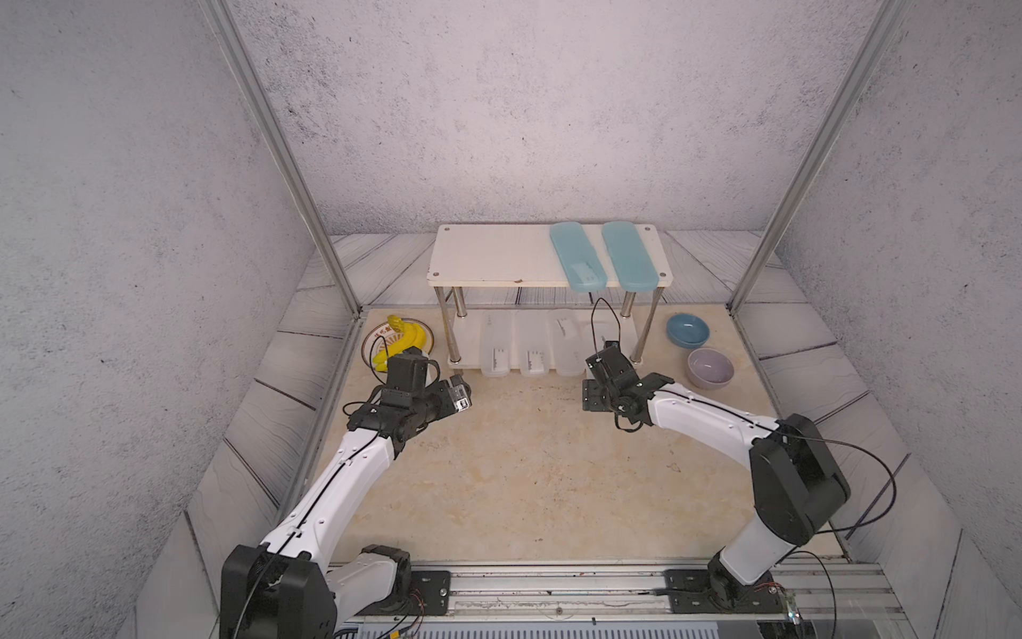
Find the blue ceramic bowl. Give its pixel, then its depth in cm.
(686, 330), 114.8 cm
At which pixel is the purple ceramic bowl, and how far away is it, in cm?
(709, 369), 105.1 cm
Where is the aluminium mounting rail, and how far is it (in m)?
(642, 600), 0.744 m
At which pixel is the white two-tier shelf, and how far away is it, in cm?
(508, 304), 127.2 cm
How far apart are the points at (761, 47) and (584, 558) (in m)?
1.048
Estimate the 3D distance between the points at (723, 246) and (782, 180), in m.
0.208
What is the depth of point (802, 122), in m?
0.874
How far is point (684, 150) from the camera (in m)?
0.921
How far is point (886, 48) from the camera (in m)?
0.742
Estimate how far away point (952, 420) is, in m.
0.640
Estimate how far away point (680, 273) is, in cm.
119.3
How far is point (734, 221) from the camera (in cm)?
105.5
